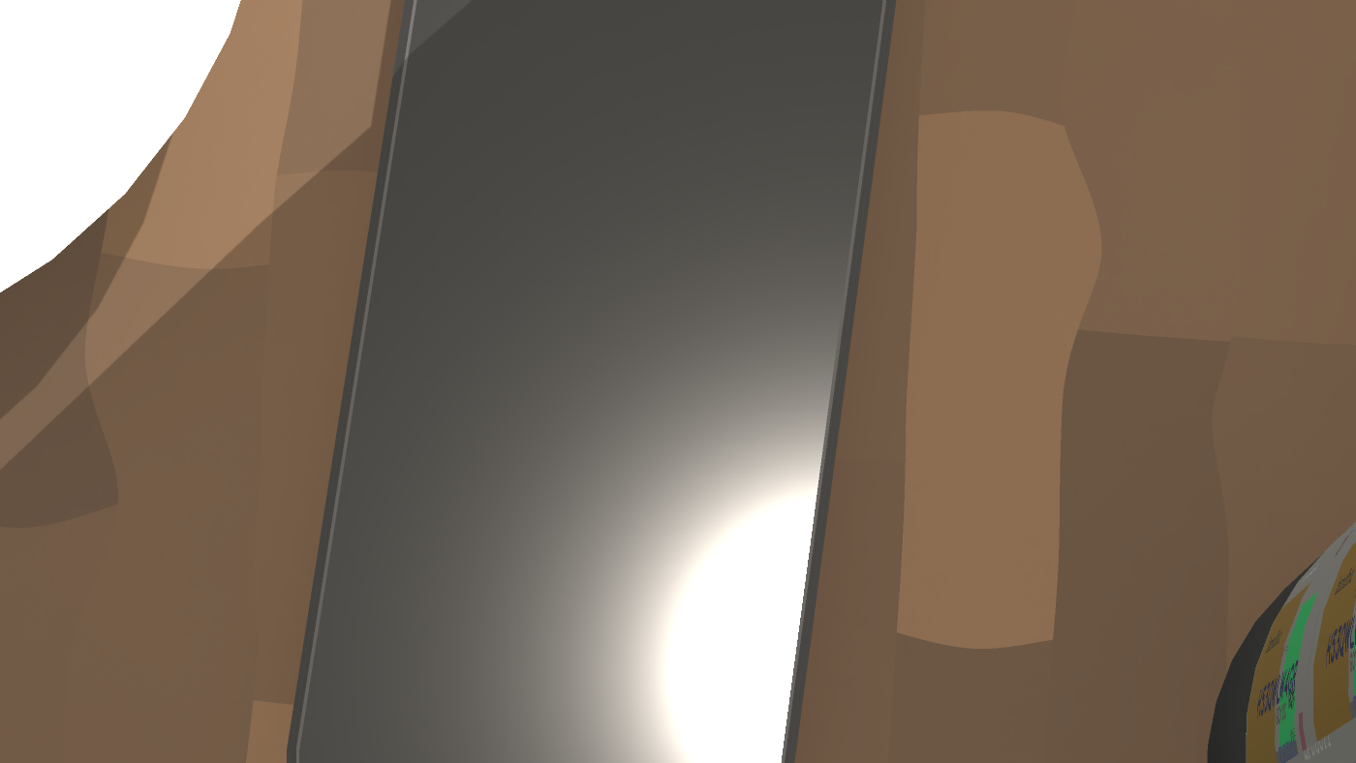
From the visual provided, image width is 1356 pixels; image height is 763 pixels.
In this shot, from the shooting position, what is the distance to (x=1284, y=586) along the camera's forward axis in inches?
23.35

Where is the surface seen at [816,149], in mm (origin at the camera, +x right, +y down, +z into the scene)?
(20, -34, 597)

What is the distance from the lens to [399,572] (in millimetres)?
584

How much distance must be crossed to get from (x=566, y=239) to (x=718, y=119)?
29 mm

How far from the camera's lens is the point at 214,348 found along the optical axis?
59.9 cm

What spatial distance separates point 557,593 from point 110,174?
3.45 inches

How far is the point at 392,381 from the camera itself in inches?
23.21

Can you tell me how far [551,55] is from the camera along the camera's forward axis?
1.966 feet

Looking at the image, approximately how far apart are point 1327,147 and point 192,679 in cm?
18.6

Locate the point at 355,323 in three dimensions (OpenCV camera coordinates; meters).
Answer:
(-0.047, -0.008, 0.593)

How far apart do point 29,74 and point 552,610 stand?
111mm

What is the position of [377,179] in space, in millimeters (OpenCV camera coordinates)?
(-44, -30, 597)

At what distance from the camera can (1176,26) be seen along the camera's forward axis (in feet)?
1.999

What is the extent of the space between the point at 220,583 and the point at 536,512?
0.048 m

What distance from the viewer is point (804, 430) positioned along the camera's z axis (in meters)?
0.589

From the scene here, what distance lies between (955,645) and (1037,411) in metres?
0.037

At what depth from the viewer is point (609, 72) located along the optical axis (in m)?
0.599

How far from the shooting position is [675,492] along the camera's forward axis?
0.587 metres
